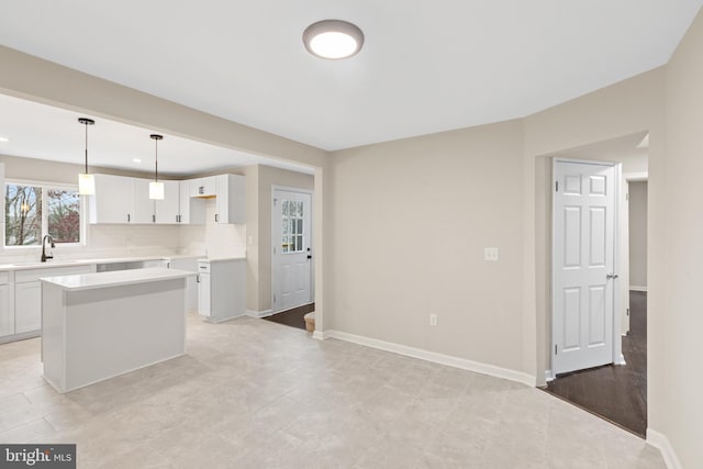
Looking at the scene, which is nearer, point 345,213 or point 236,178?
point 345,213

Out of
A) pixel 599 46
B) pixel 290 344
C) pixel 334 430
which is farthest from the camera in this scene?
pixel 290 344

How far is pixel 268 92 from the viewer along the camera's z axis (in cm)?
252

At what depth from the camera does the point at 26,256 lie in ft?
15.7

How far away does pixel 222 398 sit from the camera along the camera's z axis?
109 inches

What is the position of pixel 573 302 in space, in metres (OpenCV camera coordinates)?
(2.17, 0.66, 3.27)

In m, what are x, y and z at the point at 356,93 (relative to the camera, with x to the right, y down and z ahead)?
(0.04, -1.06, 2.53)

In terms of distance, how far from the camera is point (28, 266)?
14.1 feet

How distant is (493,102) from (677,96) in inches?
42.9

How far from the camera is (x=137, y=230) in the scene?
6008 mm

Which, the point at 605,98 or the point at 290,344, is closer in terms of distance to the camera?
the point at 605,98

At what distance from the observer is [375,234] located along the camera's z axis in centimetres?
400

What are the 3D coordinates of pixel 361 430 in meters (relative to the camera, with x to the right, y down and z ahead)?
(0.07, 1.37, 2.35)

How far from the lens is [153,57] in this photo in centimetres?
203

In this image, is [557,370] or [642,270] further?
[642,270]

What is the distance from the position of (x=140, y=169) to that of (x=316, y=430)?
5507 mm

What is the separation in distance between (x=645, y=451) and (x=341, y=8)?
10.2ft

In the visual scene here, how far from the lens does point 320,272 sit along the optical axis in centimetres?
433

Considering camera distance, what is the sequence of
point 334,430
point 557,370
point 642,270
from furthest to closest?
point 642,270, point 557,370, point 334,430

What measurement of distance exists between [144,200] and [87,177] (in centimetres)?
291

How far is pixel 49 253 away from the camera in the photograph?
5.00 metres

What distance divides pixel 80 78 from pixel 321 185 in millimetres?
2561

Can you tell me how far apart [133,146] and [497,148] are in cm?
427
